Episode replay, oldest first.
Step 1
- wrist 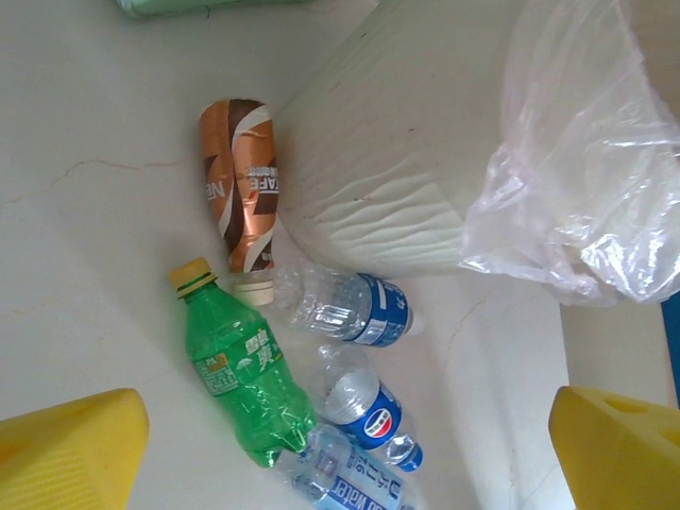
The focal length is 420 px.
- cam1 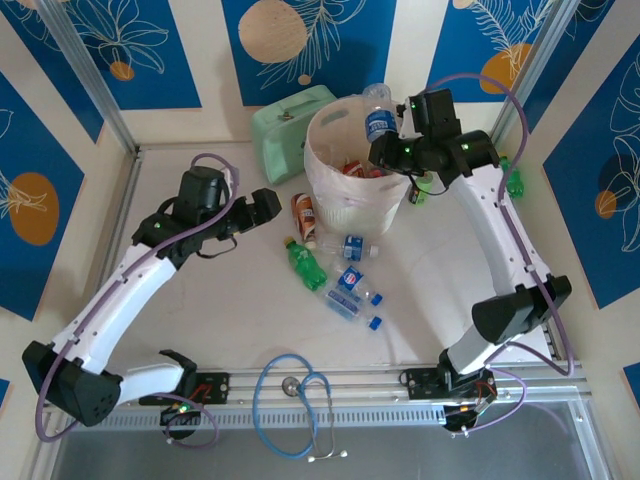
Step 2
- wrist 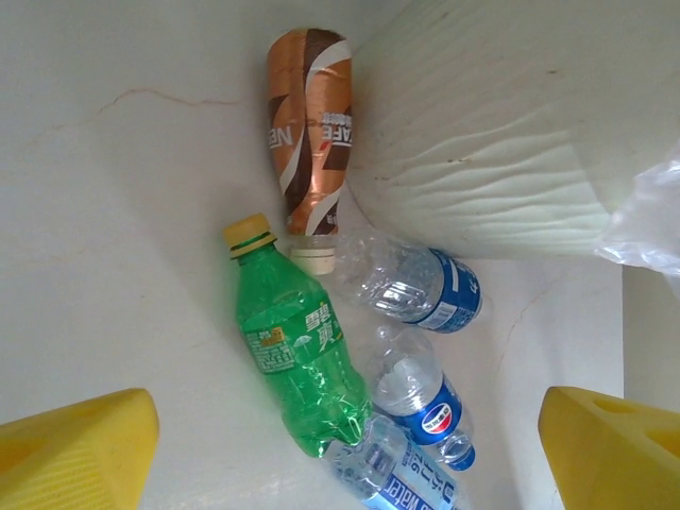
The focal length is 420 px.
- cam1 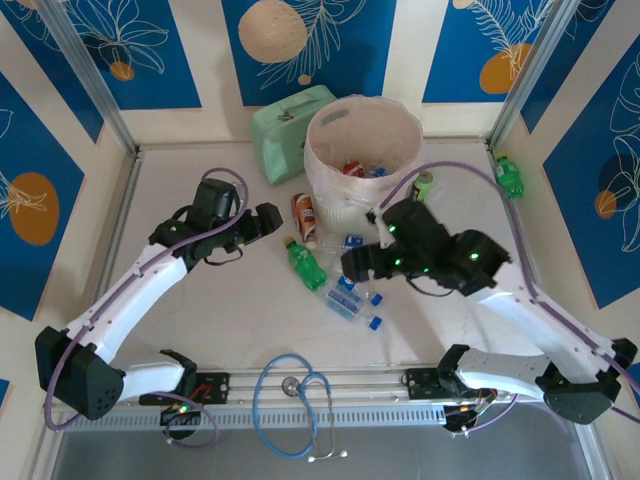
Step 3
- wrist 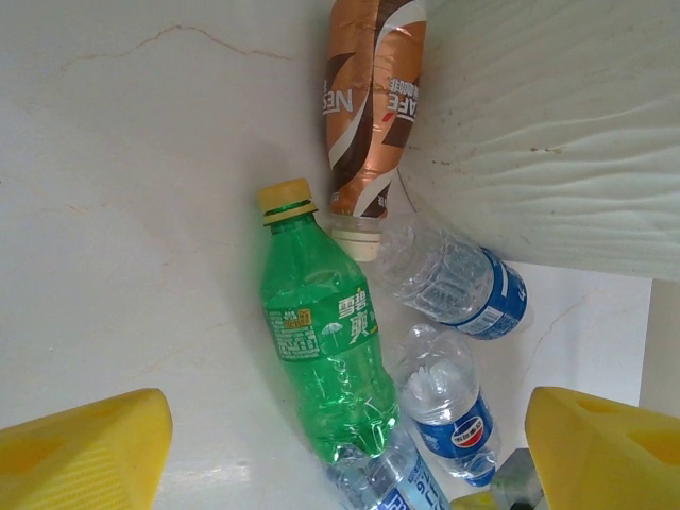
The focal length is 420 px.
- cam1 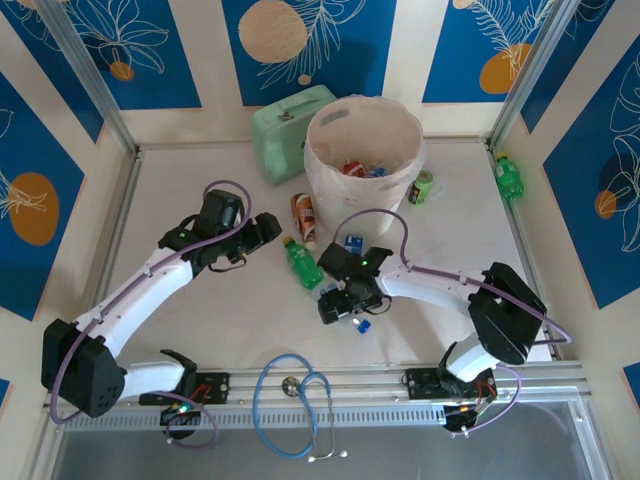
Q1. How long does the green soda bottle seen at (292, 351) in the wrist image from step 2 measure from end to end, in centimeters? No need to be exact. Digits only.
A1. 16

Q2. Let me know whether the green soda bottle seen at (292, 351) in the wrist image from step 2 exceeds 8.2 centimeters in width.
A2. No.

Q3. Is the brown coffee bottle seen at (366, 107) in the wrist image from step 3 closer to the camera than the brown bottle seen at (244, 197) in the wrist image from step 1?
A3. Yes.

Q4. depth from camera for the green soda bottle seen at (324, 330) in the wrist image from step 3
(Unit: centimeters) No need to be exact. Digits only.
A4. 22

